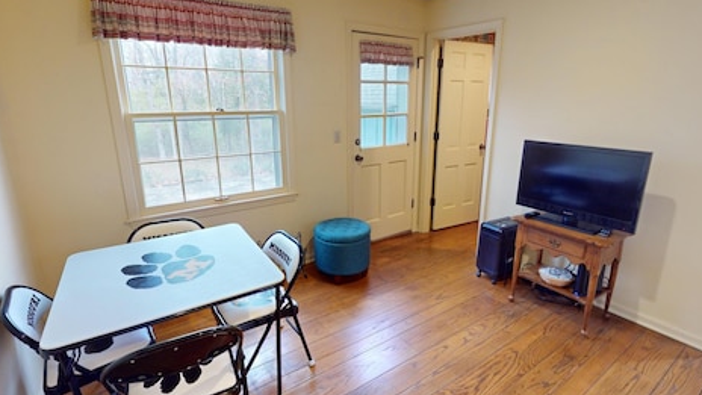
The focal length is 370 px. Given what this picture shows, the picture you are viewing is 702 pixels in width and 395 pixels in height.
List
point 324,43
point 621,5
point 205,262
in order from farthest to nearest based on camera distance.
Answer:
point 324,43 > point 621,5 > point 205,262

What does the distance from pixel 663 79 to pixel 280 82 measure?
101 inches

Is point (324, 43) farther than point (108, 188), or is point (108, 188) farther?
point (324, 43)

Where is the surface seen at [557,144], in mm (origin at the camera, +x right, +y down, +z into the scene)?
(1415, -366, 2518)

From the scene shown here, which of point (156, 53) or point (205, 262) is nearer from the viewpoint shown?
point (205, 262)

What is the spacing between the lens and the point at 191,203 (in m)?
2.76

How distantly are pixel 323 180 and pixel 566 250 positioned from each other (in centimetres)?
197

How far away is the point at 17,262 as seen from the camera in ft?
6.46

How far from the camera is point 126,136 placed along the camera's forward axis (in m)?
2.43

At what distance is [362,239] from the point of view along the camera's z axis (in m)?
3.03

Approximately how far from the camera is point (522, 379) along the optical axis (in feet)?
6.67

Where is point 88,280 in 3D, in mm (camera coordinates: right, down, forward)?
(-1150, 362, 1674)

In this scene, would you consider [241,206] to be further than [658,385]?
Yes

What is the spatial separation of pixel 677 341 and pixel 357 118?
2794 mm

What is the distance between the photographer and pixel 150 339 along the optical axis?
180 centimetres

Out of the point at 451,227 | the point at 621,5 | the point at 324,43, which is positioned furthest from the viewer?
the point at 451,227

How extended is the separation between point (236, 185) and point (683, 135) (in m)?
2.98

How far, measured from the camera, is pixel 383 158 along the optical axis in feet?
12.2

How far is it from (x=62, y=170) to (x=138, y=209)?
0.48 metres

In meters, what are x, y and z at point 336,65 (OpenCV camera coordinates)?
(-0.12, -1.13, 3.18)

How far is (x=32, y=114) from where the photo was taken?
215 cm

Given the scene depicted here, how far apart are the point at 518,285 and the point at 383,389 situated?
5.22ft

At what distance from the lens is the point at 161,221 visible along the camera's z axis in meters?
2.38
